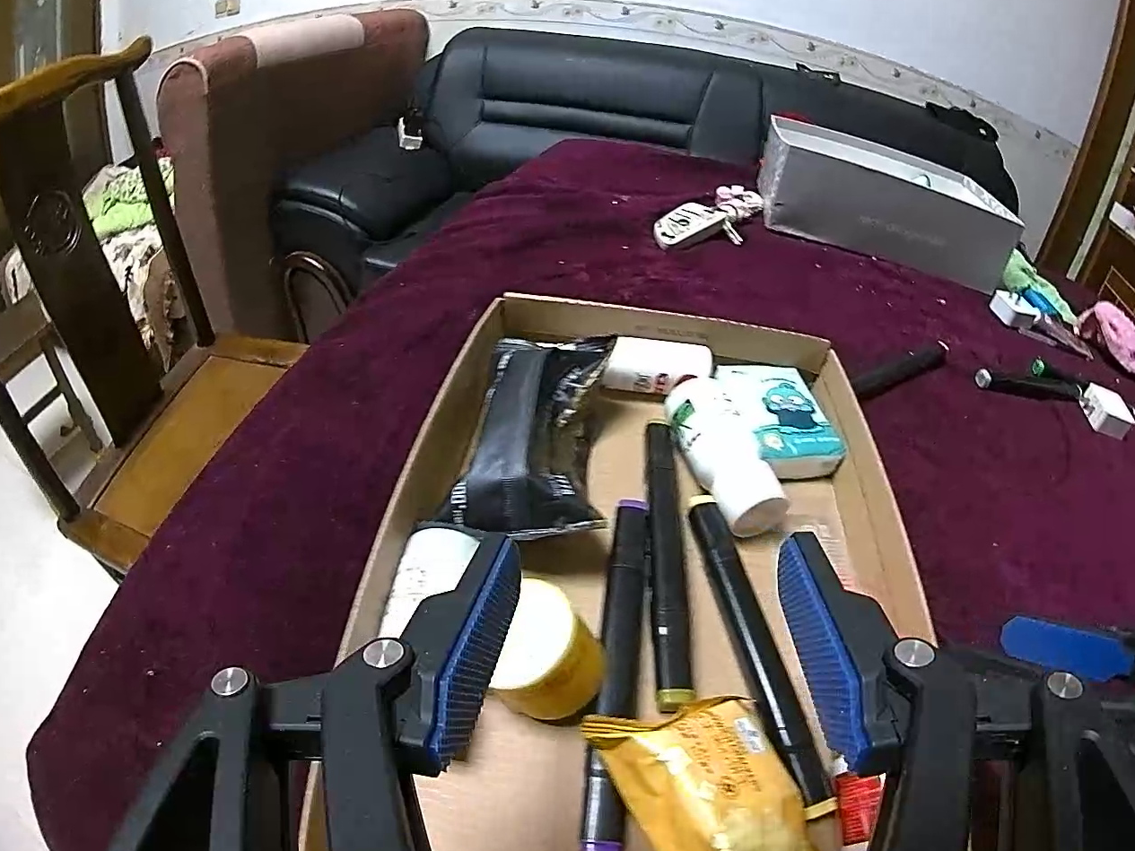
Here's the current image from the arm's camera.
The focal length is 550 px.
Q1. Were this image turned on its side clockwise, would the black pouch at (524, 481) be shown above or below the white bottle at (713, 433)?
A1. above

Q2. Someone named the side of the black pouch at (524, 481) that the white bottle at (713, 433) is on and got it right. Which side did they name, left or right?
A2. right

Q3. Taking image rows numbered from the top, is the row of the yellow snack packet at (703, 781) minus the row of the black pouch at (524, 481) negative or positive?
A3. positive

